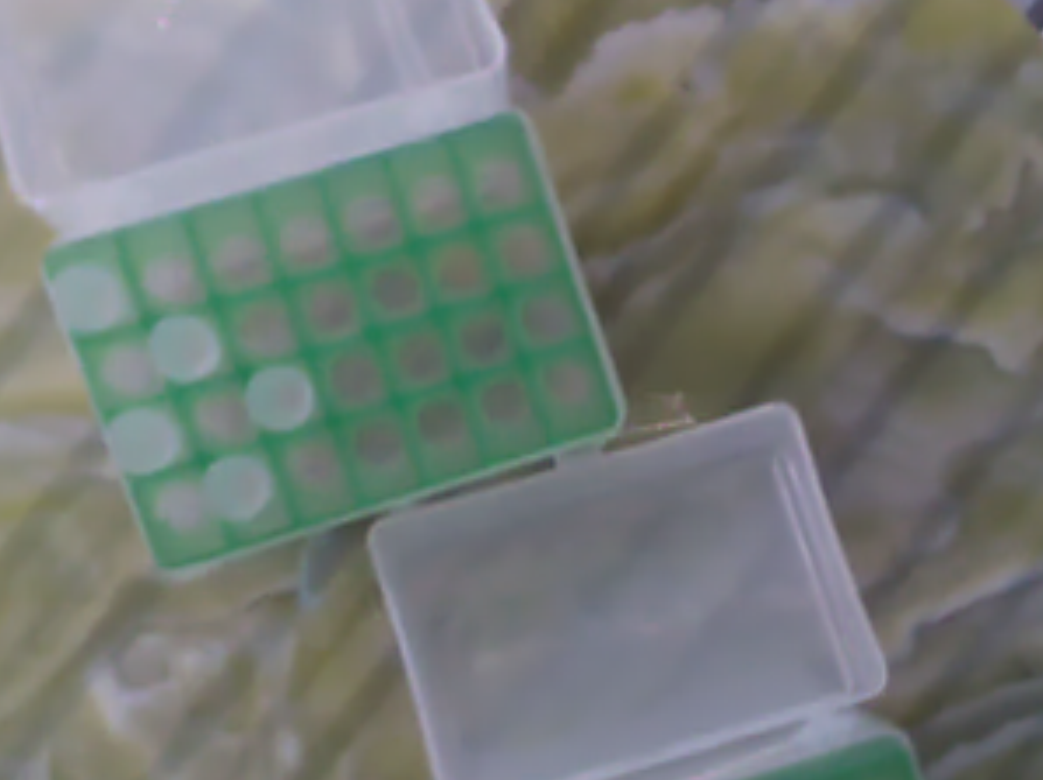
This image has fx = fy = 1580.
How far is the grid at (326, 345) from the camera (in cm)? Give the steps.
Physical size ≈ 12.0 cm
Endpoints: (102, 415), (577, 268)
Size in pixels = √((577 - 102)² + (415 - 268)²) = 497 px
Distance = focal length × physical size / size in pixels = 1580 × 12.0 / 497 = 38.1 cm
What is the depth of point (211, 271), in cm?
38.3
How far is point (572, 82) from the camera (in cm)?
52.2
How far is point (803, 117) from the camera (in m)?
0.533
